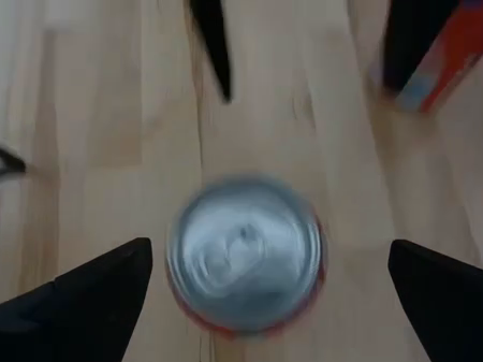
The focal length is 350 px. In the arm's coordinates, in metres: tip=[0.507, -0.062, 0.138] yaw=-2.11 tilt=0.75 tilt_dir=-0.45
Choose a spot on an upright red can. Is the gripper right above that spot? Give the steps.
Upright red can: at (246, 256)
Spot straight below the gripper: (275, 264)
Offset right in the image ≈ -0.010 m
Offset up in the image ≈ 0.003 m
Image right, in the arm's axes = (cos(yaw), sin(yaw)) = (cos(-2.11), sin(-2.11)) = (-0.513, -0.858)
Image up, in the arm's axes = (-sin(yaw), cos(yaw)) = (0.858, -0.513)
Move = offset right × image right + offset up × image up = -0.010 × (-0.513, -0.858) + 0.003 × (0.858, -0.513) = (0.008, 0.007) m
Target = tip + move = (0.507, -0.062) + (0.008, 0.007) = (0.515, -0.055) m
Length of the move = √(0.008² + 0.007²) = 0.011 m
Lined up (within 0.02 m)? 0.011 < 0.02, so yes
